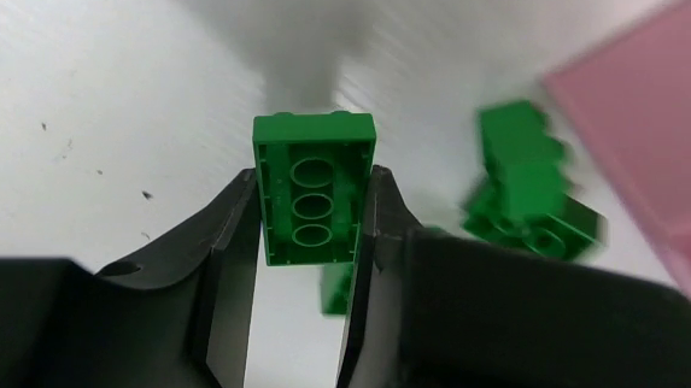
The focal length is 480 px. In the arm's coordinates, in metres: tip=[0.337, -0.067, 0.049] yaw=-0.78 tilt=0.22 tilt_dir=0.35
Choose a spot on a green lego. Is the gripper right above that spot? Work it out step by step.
Green lego: pixel (311, 157)
Where the gripper would land: (285, 183)
Offset right in the image ≈ 0.007 m
Offset up in the image ≈ 0.021 m
Image right, in the arm's axes = (cos(yaw), sin(yaw)) = (cos(-0.78), sin(-0.78)) = (0.711, -0.703)
Image up, in the arm's axes = (-sin(yaw), cos(yaw)) = (0.703, 0.711)
Move = offset right × image right + offset up × image up = 0.007 × (0.711, -0.703) + 0.021 × (0.703, 0.711) = (0.020, 0.010) m
Target = tip + move = (0.337, -0.067) + (0.020, 0.010) = (0.357, -0.057) m
Length of the move = √(0.020² + 0.010²) = 0.022 m
Lined up (within 0.02 m)? 0.022 ≥ 0.02, so no
